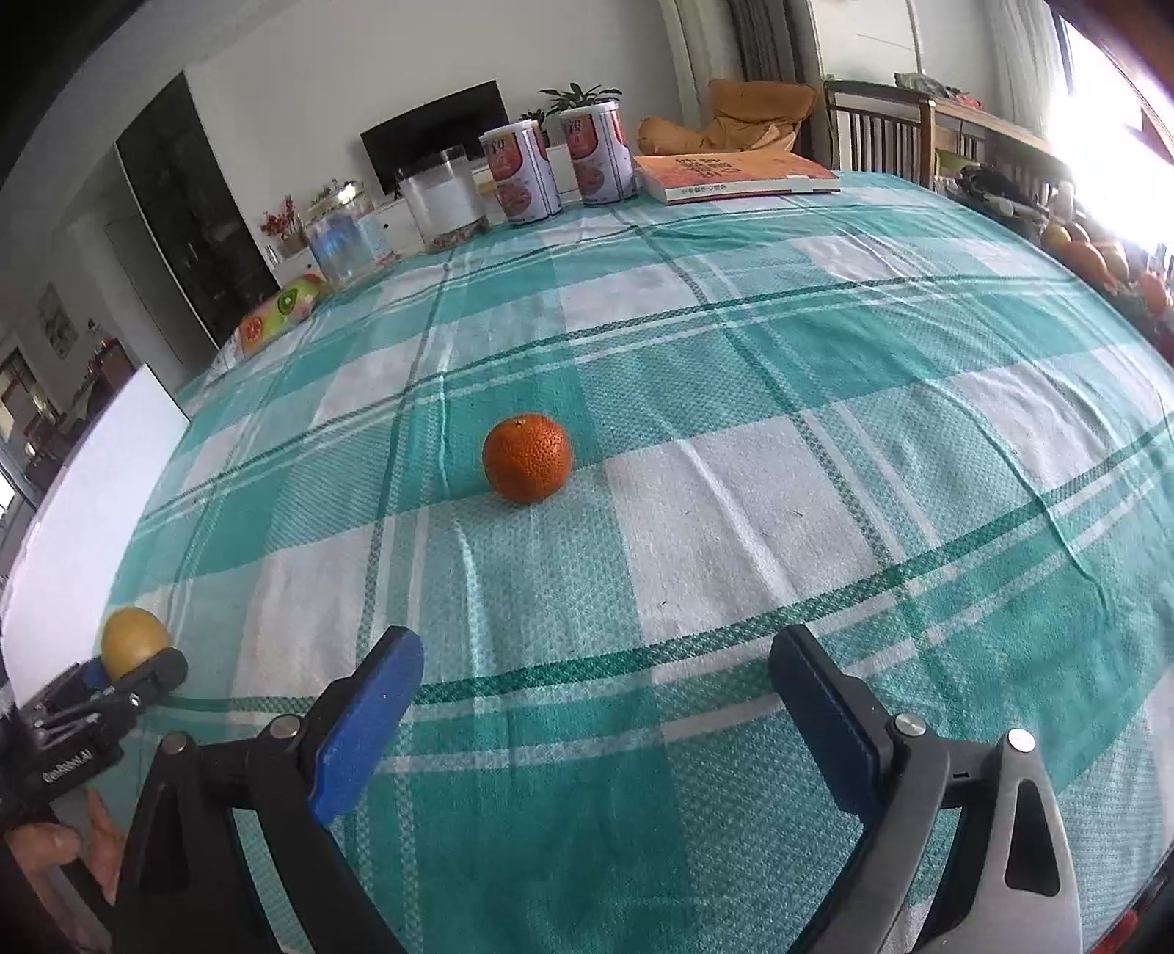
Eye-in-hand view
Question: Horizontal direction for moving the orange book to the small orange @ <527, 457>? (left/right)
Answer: left

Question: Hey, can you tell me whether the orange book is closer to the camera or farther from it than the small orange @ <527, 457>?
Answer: farther

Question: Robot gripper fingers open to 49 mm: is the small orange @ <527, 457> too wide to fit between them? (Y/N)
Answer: N

